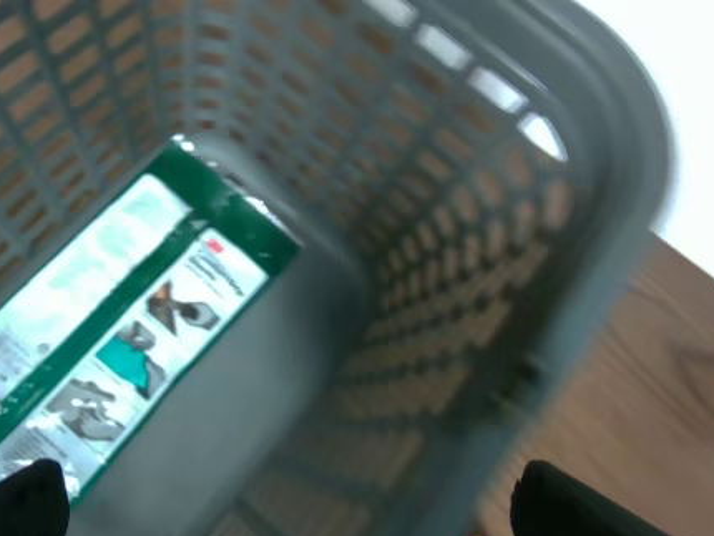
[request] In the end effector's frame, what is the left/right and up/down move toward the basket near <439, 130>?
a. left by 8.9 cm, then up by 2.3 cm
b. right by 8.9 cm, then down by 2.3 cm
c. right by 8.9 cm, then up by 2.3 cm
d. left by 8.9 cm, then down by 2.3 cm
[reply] c.
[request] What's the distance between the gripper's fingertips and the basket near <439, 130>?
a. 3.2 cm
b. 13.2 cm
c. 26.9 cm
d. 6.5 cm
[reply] c.
